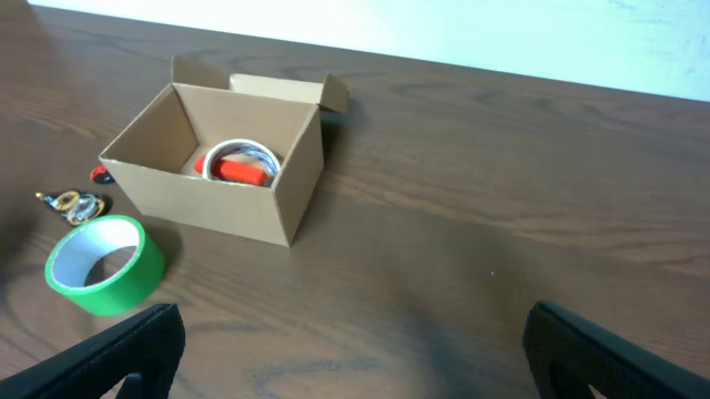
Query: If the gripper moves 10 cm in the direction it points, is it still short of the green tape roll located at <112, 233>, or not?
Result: yes
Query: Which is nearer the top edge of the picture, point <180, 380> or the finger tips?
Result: the finger tips
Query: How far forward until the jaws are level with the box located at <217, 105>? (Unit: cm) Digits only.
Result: 38.2
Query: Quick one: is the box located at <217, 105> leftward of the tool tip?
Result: yes
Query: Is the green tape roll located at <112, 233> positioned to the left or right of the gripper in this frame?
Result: left
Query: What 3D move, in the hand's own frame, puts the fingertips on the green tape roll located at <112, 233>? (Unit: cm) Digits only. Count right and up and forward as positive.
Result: -25.9, -12.3, 25.9
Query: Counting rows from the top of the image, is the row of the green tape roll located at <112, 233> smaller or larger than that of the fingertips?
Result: smaller
